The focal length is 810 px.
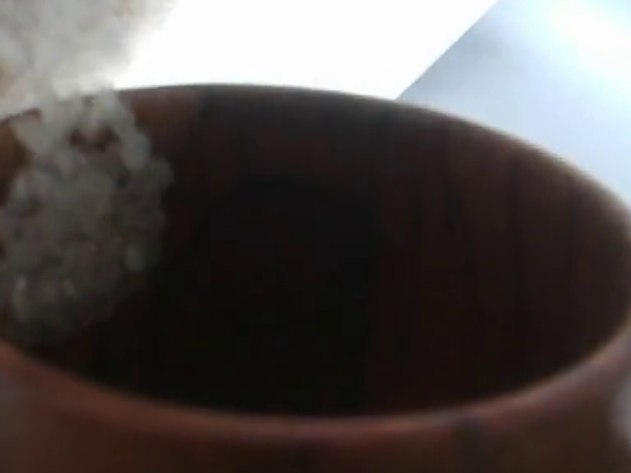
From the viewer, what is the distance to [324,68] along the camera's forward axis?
16.25 inches

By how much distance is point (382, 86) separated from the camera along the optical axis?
1.692 feet

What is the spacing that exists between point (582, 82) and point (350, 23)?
0.794 ft

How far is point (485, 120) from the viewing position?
1.902 ft

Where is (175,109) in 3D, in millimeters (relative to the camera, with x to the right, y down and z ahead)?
(-19, -18, 110)

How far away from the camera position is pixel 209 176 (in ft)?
0.378

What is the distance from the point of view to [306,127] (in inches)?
4.53

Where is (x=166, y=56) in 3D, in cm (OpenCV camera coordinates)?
(-5.3, -6.4, 28.4)

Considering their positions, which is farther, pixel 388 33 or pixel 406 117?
pixel 388 33

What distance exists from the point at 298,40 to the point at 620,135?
28.8 centimetres

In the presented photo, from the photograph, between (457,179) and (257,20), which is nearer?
(457,179)

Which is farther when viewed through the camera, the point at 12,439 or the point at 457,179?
the point at 457,179

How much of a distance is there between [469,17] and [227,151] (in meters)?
0.466

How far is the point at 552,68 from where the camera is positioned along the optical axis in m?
0.579

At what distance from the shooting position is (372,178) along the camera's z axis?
0.383 ft

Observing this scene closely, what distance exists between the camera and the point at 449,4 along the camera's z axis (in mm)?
493

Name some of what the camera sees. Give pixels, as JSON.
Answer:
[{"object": "wooden cup", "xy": [253, 408]}]
